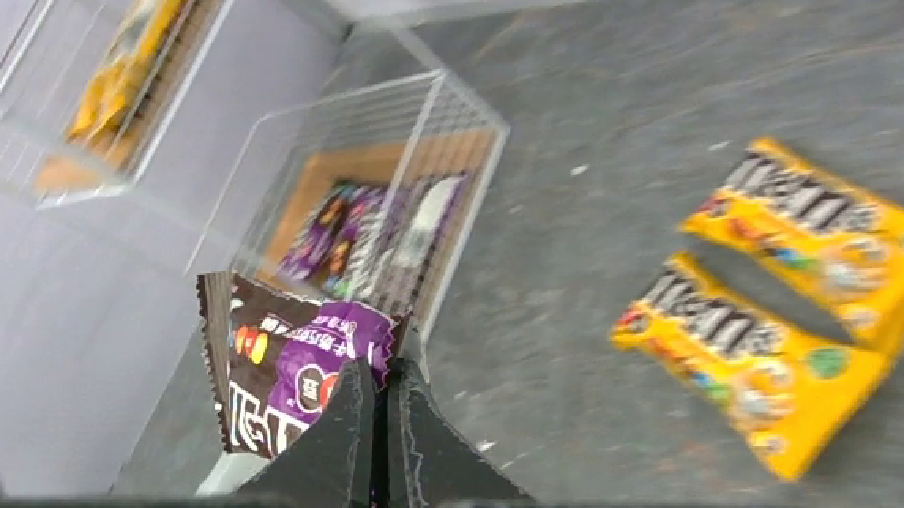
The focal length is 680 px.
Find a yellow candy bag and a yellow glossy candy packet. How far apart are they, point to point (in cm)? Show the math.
Yellow candy bag: pixel (865, 254), depth ≈ 30.5 cm
Yellow glossy candy packet: pixel (786, 381), depth ≈ 30.6 cm
Difference in the image plane ≈ 6.7 cm
Depth difference = 30.6 − 30.5 = 0.1 cm
Distance = √(difference in the image plane² + depth difference²) = √(6.7² + 0.1²) = 6.7 cm
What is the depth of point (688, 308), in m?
0.349
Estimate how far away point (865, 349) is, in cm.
29.9
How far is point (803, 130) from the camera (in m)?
0.370
